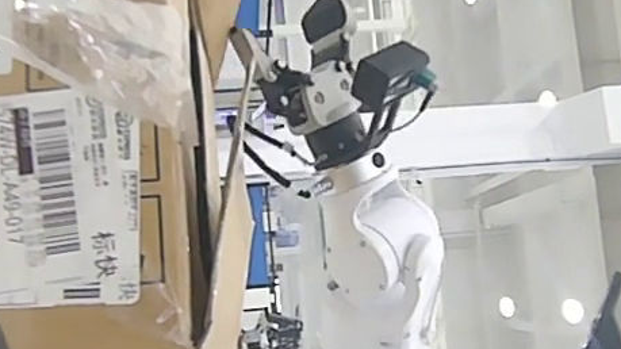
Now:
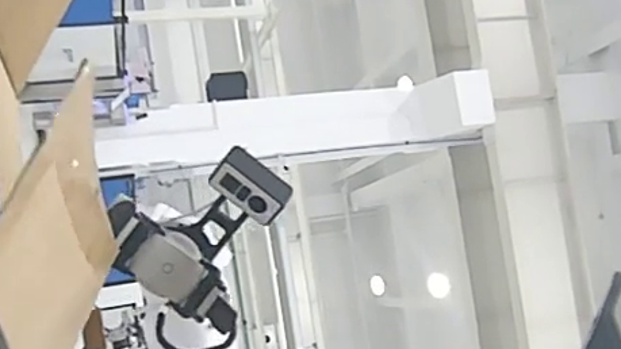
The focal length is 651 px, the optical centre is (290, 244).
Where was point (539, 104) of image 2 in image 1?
out of view
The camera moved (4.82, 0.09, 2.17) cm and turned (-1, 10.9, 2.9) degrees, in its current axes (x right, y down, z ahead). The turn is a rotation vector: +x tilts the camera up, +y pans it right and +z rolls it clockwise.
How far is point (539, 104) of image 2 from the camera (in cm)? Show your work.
Match in image 1: out of view, so can't triangulate
Depth ≈ 660.5 cm
